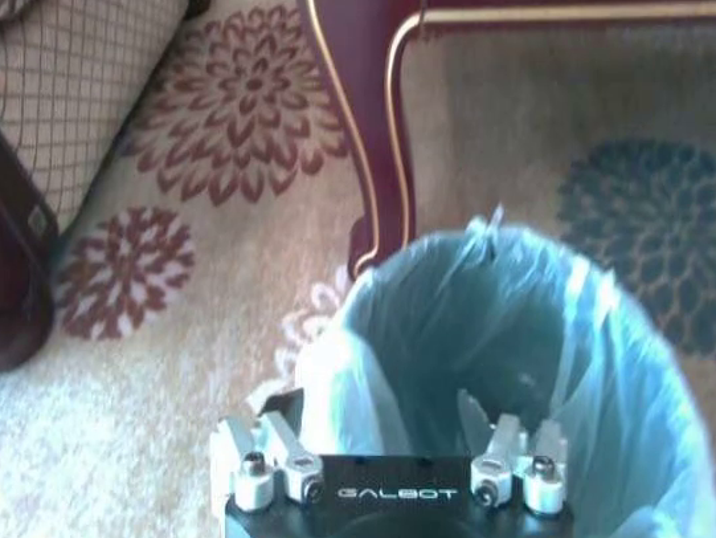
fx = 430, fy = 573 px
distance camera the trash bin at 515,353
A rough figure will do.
Somewhere near 42 centimeters.

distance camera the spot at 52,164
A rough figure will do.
Somewhere near 69 centimeters.

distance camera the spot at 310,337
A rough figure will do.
Somewhere near 68 centimeters.

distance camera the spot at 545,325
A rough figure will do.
Somewhere near 39 centimeters.

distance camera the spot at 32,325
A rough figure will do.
Somewhere near 65 centimeters.

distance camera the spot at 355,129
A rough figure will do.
Somewhere near 54 centimeters.

